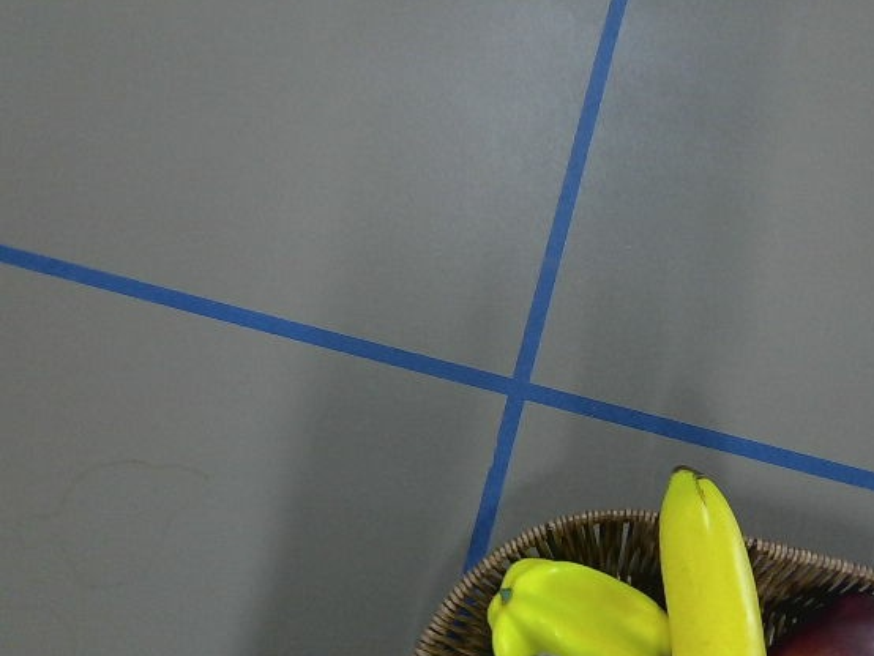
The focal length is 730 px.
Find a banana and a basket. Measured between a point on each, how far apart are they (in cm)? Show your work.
Banana: pixel (717, 634), depth ≈ 30.1 cm
Basket: pixel (616, 541), depth ≈ 37.9 cm
Offset in the image plane ≈ 3.3 cm
Depth offset = 37.9 - 30.1 = 7.8 cm
Distance = √(offset in the image plane² + depth offset²) = √(3.3² + 7.8²) = 8.5 cm
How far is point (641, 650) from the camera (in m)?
0.330
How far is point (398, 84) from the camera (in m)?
0.457
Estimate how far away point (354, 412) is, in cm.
41.7
